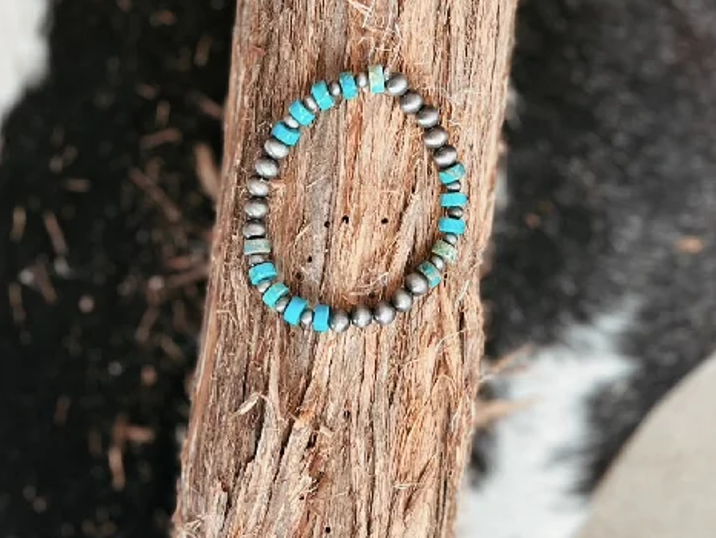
Okay, the point at (630, 128) versus the beaded bracelet at (271, 171): which one's closer to the camera? Format: JSON
Answer:
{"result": "beaded bracelet at (271, 171)"}
In terms of distance from the camera, by what margin does the point at (603, 489) exceed the point at (278, 374) (millimetres)? Format: JSON
Answer:
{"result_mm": 113}
What distance is the point at (358, 414) from the camera at (millimetres)? Format: JSON
Answer:
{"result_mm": 362}
Not the pixel distance, the real one: how far is the beaded bracelet at (271, 171) from the point at (630, 128) (millimetres)? Format: JSON
Answer:
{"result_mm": 165}
If you measured straight from the point at (358, 414) to the point at (278, 374) with a ruler, what would you get (millimetres)? Format: JSON
Answer:
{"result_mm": 24}
